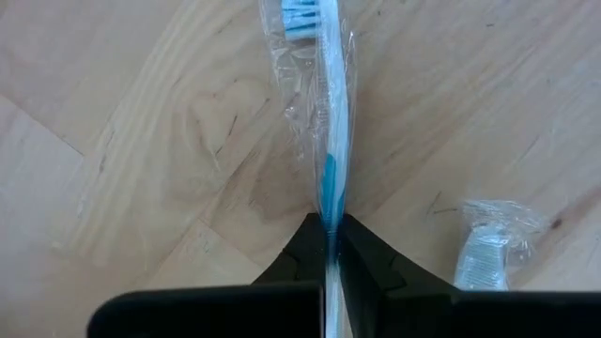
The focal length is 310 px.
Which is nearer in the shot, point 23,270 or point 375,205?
point 375,205

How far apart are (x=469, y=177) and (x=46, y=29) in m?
0.142

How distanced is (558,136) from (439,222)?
1.68 inches

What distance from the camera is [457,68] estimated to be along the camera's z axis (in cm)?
8.7

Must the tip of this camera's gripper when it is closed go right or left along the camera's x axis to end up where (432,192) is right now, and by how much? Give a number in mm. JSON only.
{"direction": "right", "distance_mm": 32}

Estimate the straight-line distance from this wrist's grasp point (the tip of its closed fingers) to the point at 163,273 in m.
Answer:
0.067

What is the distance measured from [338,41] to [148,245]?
0.322ft

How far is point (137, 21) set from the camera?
0.303ft

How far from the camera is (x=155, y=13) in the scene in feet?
0.300

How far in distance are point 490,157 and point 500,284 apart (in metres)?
0.044

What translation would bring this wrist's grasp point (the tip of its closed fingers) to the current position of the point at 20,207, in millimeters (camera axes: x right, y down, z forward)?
(-118, -5, 5)

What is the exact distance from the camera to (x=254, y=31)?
3.55 inches

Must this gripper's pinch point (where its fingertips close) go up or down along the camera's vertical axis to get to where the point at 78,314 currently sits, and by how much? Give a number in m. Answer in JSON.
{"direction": "down", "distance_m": 0.041}

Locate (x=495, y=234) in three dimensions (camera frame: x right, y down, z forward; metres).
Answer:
(0.063, 0.021, 0.099)

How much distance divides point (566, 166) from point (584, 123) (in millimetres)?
13

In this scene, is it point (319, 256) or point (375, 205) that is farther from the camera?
point (375, 205)

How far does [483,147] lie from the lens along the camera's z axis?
0.304 ft

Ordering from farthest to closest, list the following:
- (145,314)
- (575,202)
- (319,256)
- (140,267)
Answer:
(140,267) > (575,202) > (319,256) > (145,314)

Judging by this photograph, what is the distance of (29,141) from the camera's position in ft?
0.351

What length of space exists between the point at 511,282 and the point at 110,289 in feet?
0.495

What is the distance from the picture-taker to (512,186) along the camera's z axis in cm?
9.5

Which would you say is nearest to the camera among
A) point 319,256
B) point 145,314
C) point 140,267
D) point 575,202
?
point 145,314

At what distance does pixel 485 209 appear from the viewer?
9.8cm

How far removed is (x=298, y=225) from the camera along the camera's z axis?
0.347ft

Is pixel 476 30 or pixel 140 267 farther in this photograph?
pixel 140 267

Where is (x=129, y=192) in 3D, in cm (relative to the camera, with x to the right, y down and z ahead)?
(-6.3, 0.7, 10.9)

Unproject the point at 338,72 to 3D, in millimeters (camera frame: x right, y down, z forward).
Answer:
(10, -29, 88)
